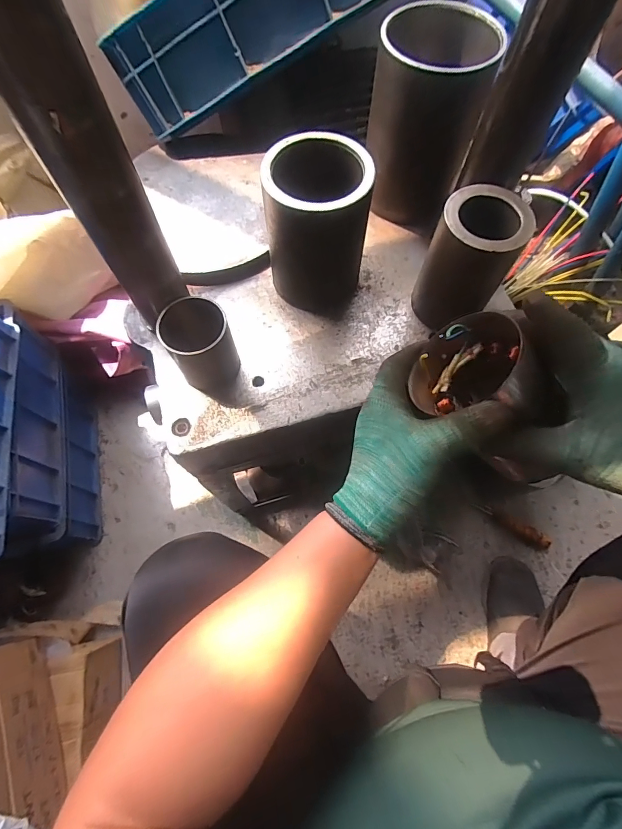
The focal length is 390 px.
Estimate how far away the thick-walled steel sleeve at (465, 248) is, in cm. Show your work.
Edges: (509, 190), (421, 323)
Physical span: about 18.2 cm
Span in the image = sqrt((509 - 421)^2 + (323 - 190)^2) = 159 px
Depth = focal length * physical span / span in the image = 390 * 18.2 / 159 = 44.6 cm
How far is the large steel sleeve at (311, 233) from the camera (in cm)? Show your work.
Edges: (317, 130), (317, 315)
Physical span: about 21.2 cm
Span in the image = 315 - 130 = 185 px
Depth = focal length * physical span / span in the image = 390 * 21.2 / 185 = 44.7 cm
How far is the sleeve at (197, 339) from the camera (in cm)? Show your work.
Edges: (173, 301), (231, 385)
Physical span: about 11.2 cm
Span in the image = sqrt((231 - 173)^2 + (385 - 301)^2) = 102 px
Depth = focal length * physical span / span in the image = 390 * 11.2 / 102 = 42.8 cm
